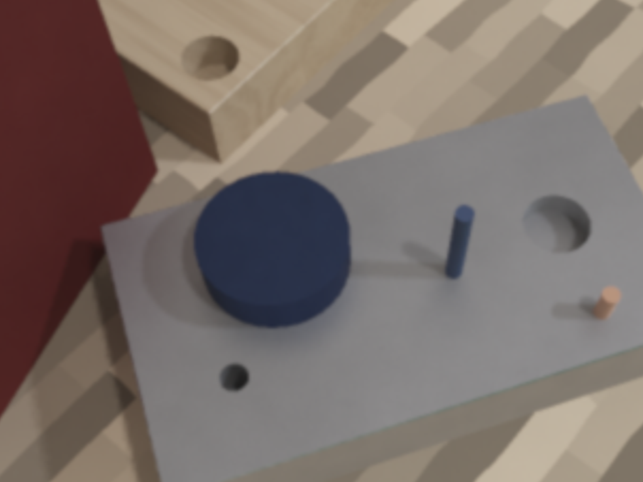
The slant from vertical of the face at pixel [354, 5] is 0 deg.
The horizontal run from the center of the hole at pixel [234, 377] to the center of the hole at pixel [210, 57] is 12.5 centimetres.
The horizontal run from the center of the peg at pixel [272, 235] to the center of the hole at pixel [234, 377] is 4.0 centimetres.
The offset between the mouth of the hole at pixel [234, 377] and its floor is 1.7 centimetres.
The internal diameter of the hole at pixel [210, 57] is 2.1 centimetres.
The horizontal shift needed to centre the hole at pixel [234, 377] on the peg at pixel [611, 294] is 11.2 centimetres.
